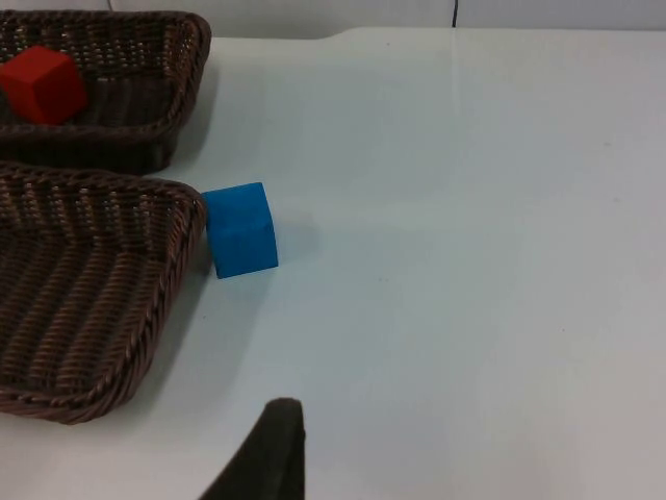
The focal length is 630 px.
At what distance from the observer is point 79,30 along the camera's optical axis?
0.63 metres

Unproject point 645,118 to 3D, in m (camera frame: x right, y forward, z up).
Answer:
(0.301, 0.613, 0.143)

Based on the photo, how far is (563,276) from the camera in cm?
49.1

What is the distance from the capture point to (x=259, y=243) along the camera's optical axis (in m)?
0.48

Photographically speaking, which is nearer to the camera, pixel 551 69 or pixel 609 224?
pixel 609 224

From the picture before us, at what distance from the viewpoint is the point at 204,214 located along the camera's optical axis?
45.5cm

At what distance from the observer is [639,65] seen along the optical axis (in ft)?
2.20

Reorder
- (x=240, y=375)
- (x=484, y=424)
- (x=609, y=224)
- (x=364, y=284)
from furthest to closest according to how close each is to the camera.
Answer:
(x=609, y=224)
(x=364, y=284)
(x=240, y=375)
(x=484, y=424)

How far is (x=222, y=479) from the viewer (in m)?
0.08

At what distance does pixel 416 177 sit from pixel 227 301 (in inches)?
8.13

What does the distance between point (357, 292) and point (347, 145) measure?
0.574ft

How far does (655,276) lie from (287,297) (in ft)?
0.92

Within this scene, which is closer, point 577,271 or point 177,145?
point 577,271

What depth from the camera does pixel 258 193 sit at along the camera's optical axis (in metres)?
0.49

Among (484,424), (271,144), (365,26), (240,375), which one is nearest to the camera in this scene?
(484,424)

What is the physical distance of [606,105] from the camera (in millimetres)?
627

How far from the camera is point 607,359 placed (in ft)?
1.45

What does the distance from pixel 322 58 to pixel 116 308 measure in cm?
37.4

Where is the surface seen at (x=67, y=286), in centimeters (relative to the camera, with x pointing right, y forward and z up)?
(-19.8, 47.9, -1.4)

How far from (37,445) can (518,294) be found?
35.1cm

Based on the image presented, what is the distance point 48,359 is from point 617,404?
0.38 metres

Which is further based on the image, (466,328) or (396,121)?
(396,121)

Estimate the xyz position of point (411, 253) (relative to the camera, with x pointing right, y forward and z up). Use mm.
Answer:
(65, 511, 11)
